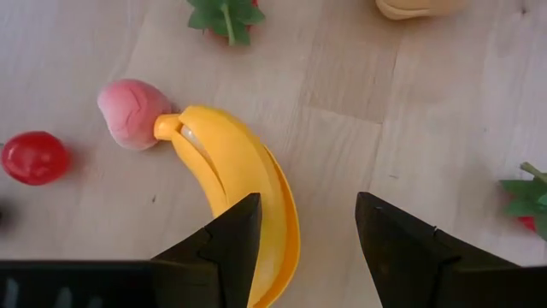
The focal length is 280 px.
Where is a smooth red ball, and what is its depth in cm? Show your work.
Location: (34, 157)
Opposite edges: (27, 132), (44, 184)
Span in the image = √((44 − 27)² + (184 − 132)²) = 55 px
Actual span ≈ 2.4 cm
Depth = focal length × actual span ÷ span in the image = 280 × 2.4 ÷ 55 = 12.2 cm
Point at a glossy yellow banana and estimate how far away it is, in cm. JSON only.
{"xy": [235, 179], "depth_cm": 11.1}
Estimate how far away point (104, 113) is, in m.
0.122
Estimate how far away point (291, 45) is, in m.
0.148
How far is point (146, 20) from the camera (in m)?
0.147
